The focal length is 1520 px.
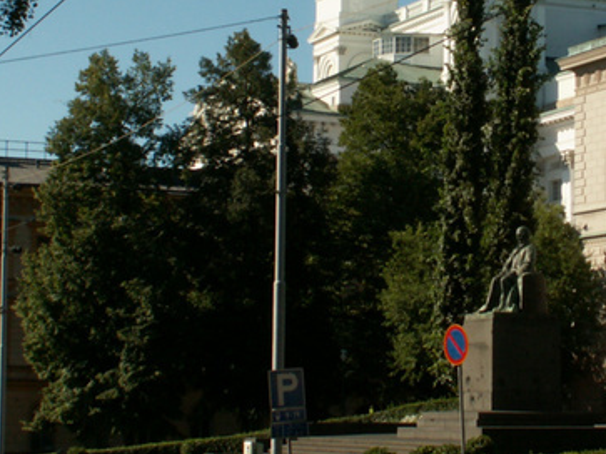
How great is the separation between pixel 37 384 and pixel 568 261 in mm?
27489

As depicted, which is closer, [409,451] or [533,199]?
[409,451]

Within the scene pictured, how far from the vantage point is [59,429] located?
209ft

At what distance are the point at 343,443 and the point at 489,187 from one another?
47.1 feet

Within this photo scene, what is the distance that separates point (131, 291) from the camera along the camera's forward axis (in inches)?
1911

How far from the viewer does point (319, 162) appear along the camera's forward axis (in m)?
51.2

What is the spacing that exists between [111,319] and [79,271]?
1.91 metres

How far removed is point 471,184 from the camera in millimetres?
43089

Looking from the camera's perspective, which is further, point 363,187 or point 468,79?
point 363,187

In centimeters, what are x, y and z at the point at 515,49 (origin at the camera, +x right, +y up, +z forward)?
(604, 506, 4282)

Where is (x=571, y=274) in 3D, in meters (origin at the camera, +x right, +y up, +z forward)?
(8.05, -1.44, 45.25)

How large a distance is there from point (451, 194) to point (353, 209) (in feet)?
39.7

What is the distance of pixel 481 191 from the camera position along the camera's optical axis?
4311 cm

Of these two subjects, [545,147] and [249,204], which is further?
[545,147]

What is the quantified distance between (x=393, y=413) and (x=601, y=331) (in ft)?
25.5

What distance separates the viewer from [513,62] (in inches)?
1693

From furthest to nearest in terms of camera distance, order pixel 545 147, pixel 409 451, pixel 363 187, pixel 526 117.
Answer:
pixel 545 147 → pixel 363 187 → pixel 526 117 → pixel 409 451

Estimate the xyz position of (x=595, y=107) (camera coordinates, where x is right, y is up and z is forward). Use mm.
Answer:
(9700, 3948, 49801)

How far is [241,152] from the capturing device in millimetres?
49888

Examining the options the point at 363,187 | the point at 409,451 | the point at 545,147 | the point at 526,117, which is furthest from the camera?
the point at 545,147

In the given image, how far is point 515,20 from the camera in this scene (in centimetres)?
4258

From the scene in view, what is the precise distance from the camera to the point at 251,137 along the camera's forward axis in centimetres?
4995

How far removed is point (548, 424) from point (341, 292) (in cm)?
2425
